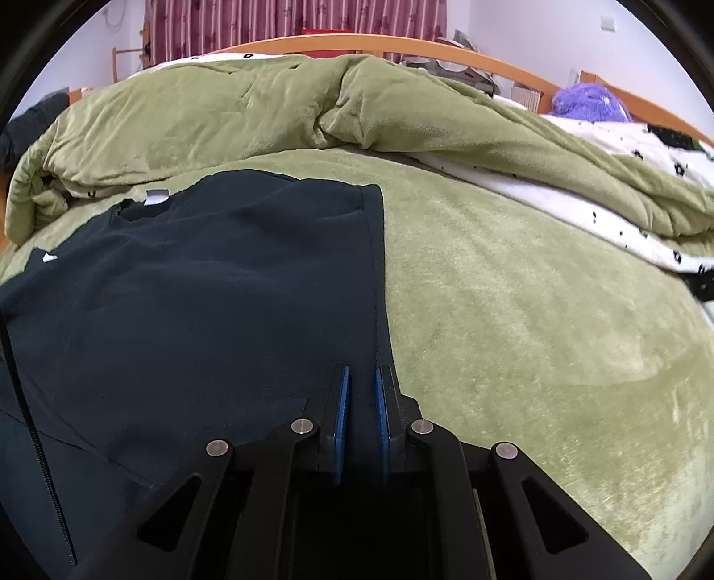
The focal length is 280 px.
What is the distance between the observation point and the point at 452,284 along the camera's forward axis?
0.177m

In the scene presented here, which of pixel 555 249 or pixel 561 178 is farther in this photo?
pixel 561 178

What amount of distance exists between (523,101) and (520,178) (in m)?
0.997

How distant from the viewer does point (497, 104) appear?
0.313 m

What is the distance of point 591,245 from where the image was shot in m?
0.236

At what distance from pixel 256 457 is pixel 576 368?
177 millimetres

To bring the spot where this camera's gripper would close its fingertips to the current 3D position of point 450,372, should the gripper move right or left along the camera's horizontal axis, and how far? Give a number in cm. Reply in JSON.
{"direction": "right", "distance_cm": 4.4}

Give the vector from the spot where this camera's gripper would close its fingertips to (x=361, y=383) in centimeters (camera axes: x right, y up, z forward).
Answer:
(-0.2, 0.1, -0.7)

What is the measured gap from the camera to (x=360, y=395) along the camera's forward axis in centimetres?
11.7

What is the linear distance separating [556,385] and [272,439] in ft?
0.485

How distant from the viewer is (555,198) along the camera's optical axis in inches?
10.58

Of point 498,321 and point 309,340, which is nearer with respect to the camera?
point 309,340

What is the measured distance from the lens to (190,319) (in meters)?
0.135

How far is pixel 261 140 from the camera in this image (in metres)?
0.331

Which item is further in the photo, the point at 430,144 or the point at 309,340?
the point at 430,144

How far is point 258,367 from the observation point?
0.123 metres

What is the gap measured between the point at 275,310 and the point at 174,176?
0.367 m

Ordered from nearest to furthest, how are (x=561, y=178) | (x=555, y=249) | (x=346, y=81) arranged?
(x=555, y=249) → (x=561, y=178) → (x=346, y=81)

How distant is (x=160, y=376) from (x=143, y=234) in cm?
17.0

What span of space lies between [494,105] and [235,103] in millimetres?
426

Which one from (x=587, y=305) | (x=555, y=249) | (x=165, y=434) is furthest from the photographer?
(x=555, y=249)

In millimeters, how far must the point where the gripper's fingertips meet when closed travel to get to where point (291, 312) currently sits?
53

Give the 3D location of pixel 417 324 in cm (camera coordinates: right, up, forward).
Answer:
(3.2, -1.1, 15.5)

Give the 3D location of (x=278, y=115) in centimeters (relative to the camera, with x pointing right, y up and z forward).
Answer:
(-12.5, 27.9, 32.4)

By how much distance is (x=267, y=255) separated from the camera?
177mm

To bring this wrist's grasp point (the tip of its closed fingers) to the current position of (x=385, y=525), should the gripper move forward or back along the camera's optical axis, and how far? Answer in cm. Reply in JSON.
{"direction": "back", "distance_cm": 4.6}

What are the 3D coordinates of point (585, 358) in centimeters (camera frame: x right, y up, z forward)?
(14.8, -3.6, 13.6)
